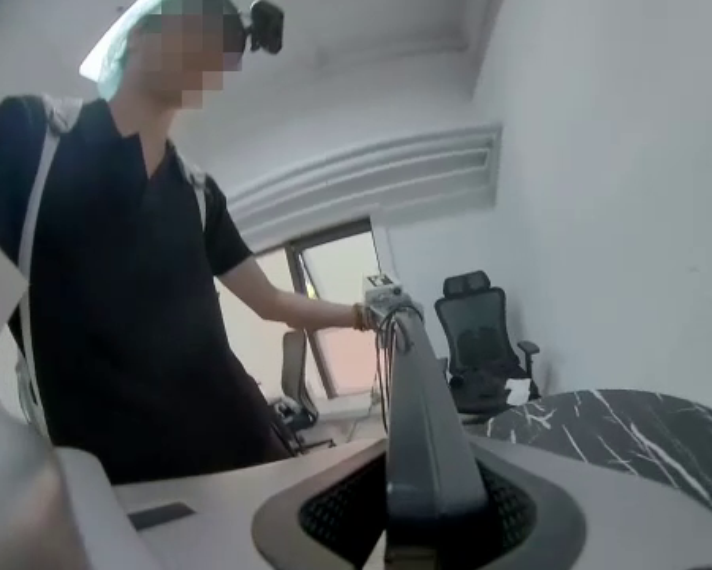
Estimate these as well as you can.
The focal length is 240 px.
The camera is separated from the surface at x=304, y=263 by 258 centimeters.
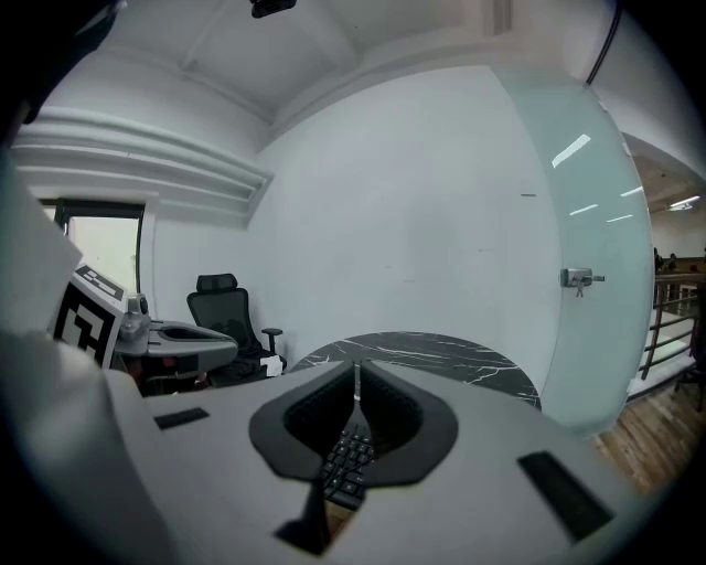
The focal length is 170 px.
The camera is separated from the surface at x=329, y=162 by 109 centimeters.
